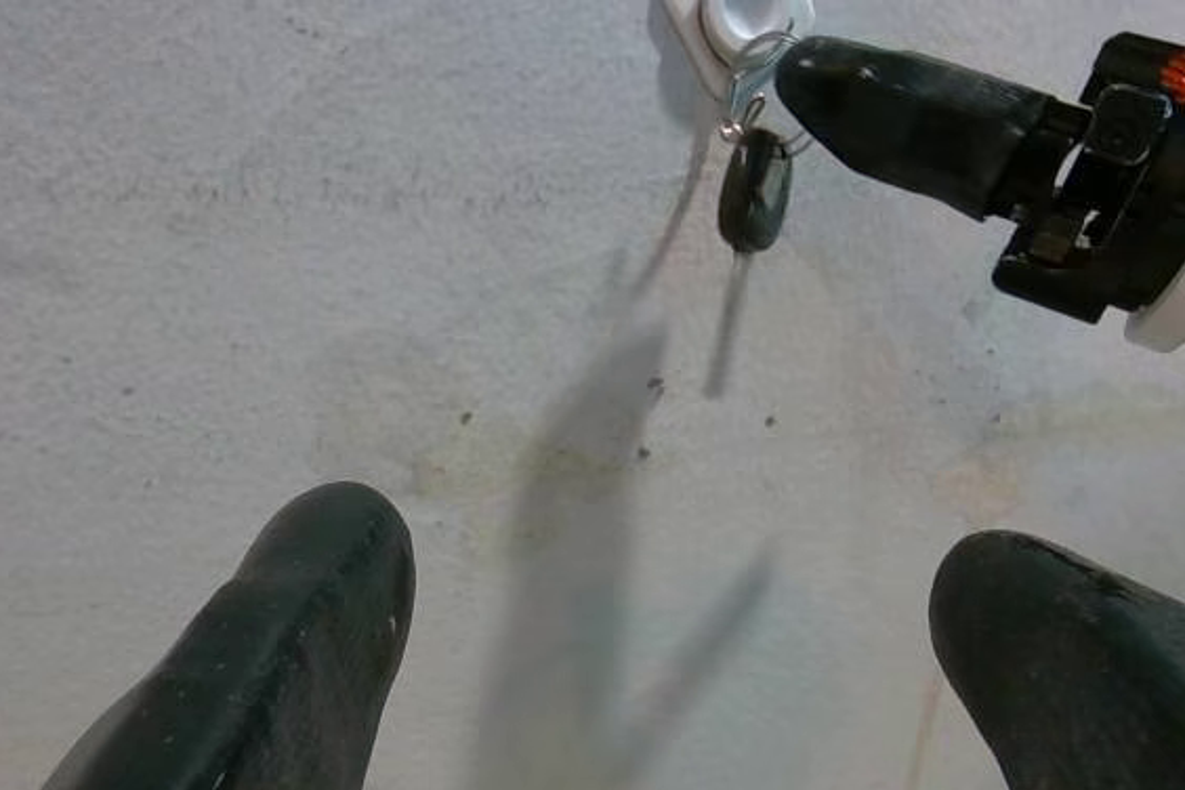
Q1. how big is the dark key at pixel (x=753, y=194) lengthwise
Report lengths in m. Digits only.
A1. 0.036

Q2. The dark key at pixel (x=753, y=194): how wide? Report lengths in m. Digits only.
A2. 0.021

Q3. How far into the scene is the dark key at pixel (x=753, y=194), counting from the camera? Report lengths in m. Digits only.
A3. 0.259

